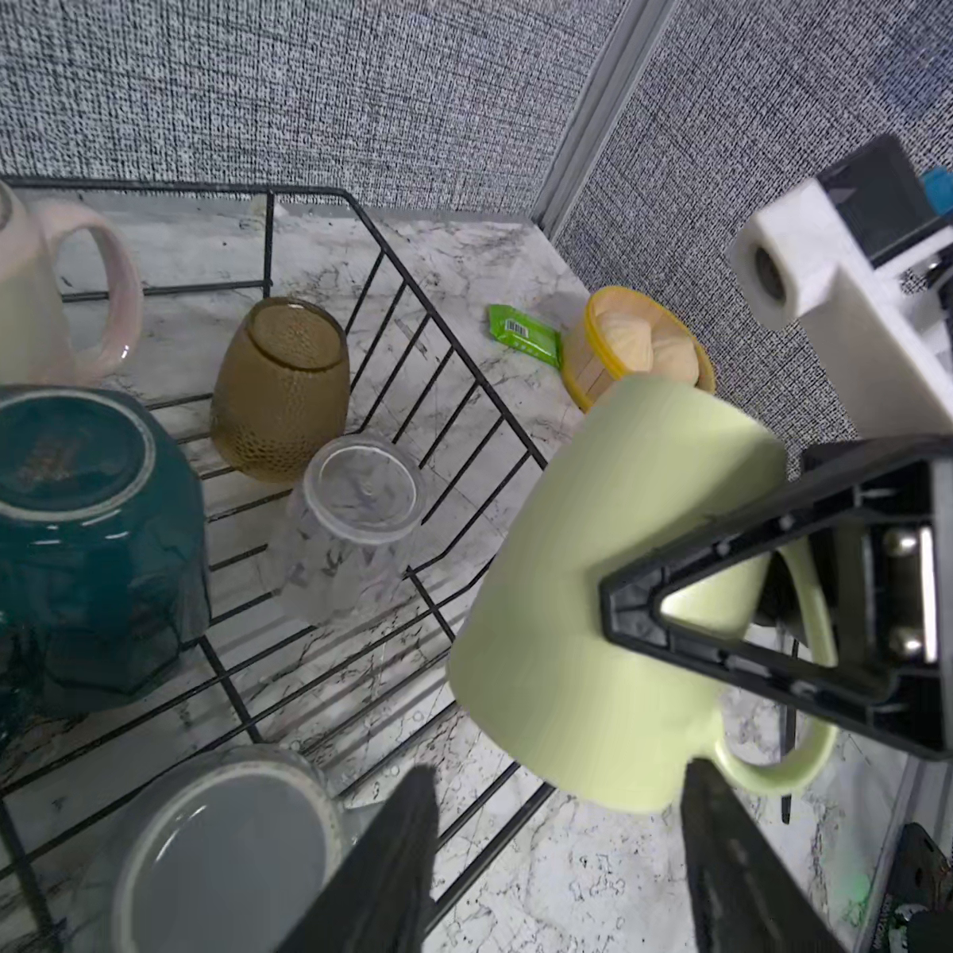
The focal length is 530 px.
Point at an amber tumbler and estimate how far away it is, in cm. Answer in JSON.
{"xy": [282, 382], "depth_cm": 26.7}
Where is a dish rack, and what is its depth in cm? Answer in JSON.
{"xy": [425, 610], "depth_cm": 33.3}
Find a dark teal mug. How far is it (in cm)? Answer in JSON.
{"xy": [54, 511], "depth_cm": 15.0}
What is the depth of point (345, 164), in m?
0.512
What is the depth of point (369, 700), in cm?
29.1
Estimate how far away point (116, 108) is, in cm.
37.7
